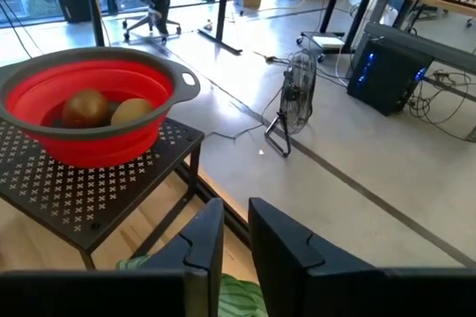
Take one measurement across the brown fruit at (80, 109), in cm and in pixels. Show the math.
Physical size ≈ 5.4 cm
Opposite edges: (63, 109), (108, 109)
Size in the image = 108 − 63 = 45 px
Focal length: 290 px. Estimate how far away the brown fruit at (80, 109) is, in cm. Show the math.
Depth = focal length × physical size ÷ size in the image = 290 × 5.4 ÷ 45 = 34.8 cm
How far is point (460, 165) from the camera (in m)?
2.04
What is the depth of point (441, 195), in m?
1.78
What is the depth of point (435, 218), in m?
1.64
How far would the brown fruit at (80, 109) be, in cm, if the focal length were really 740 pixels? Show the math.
Depth = focal length × physical size ÷ size in the image = 740 × 5.4 ÷ 45 = 88.8 cm
